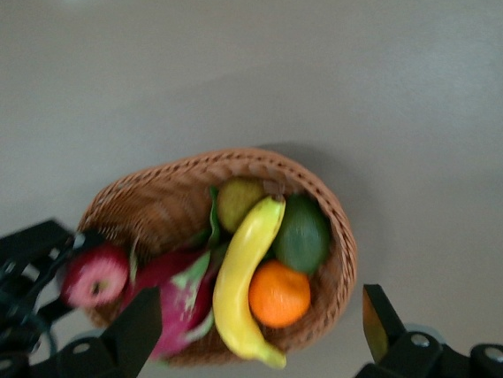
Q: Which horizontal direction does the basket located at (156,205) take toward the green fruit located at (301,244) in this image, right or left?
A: right
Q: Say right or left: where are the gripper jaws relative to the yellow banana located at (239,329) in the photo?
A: right
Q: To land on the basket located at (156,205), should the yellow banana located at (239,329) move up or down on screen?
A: up
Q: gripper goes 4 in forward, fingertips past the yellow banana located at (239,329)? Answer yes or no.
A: No
